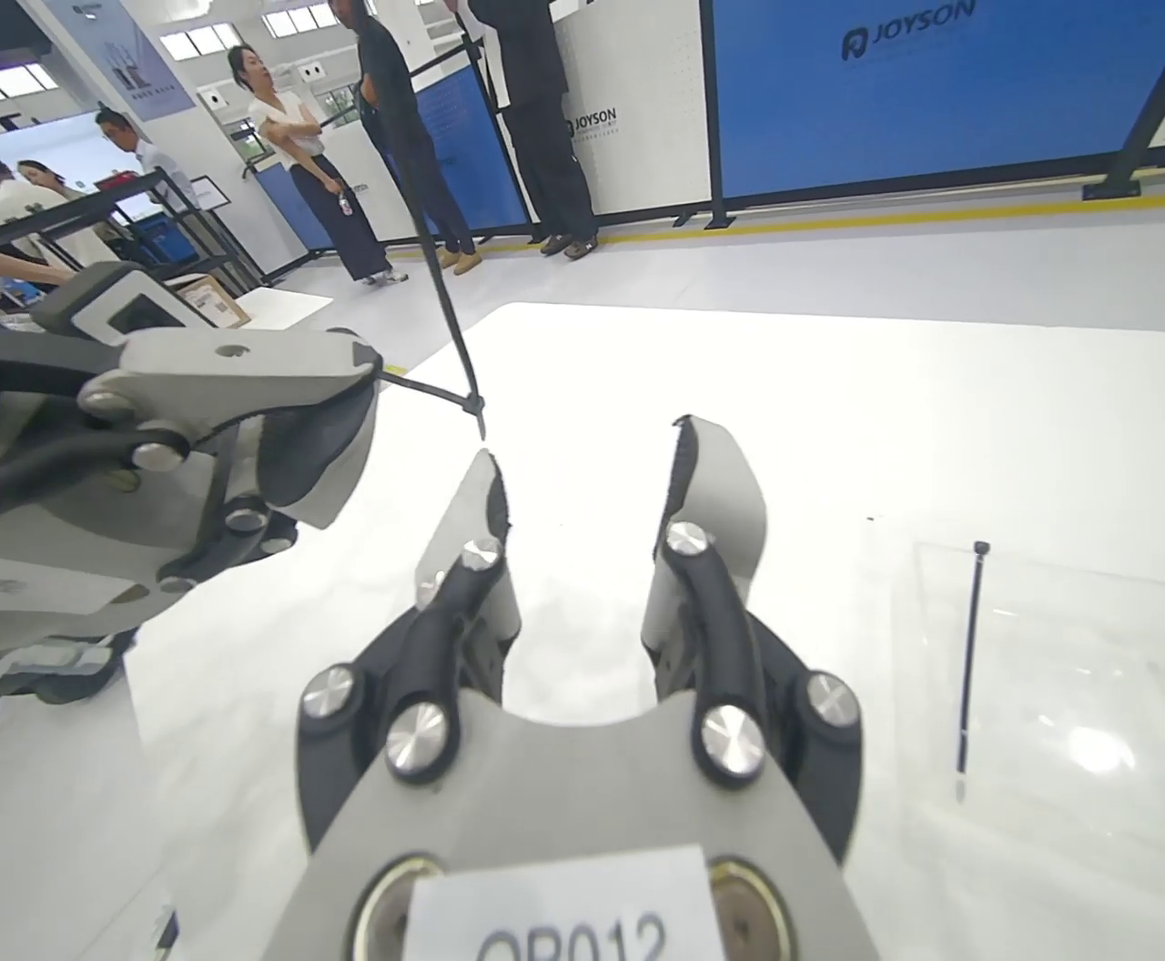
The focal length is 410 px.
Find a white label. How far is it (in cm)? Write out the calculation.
Pixel: (644, 905)
Edges: (411, 903), (712, 903)
Size in the image = 712 - 411 = 301 px
Physical size ≈ 3.2 cm
Depth = focal length × physical size / size in the image = 410 × 3.2 / 301 = 4.4 cm
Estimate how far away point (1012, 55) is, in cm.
136.9
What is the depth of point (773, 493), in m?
0.278
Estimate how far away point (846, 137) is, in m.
1.738
